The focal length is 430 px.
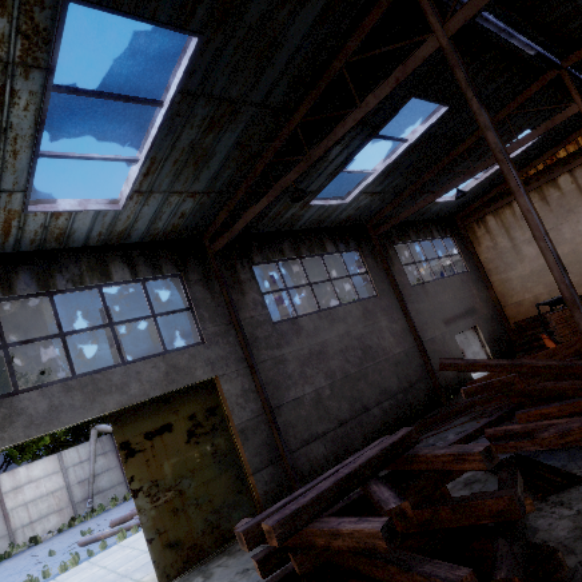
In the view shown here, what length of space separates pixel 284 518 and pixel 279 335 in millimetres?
8473

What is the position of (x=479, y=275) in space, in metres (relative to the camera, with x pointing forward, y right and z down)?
(22.84, 9.96, -0.77)

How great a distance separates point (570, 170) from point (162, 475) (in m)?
20.8

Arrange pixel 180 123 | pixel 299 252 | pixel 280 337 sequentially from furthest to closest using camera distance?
pixel 299 252 → pixel 280 337 → pixel 180 123

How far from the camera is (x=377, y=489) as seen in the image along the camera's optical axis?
5.03 metres

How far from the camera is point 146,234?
11.1 meters

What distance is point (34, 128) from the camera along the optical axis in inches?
267

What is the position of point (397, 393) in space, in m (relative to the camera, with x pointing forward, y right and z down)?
(15.38, 3.81, 3.71)

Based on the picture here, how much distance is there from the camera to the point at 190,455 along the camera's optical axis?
10.2 meters

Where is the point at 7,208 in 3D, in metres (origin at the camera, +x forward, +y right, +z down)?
(8.09, -5.42, -1.55)

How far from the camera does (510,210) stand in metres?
21.6

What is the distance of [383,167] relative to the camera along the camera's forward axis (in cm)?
1378

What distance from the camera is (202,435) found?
1061cm

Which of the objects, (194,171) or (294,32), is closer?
(294,32)

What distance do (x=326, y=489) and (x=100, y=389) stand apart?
250 inches

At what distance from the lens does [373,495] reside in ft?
16.0

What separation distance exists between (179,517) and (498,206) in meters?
20.2

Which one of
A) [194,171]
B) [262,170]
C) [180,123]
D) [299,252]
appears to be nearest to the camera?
[180,123]

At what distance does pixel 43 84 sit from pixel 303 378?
31.9 ft

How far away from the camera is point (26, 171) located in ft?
24.5

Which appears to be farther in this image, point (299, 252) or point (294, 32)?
point (299, 252)

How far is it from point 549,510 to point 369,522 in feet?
12.8

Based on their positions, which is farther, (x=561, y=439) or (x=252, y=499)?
(x=252, y=499)
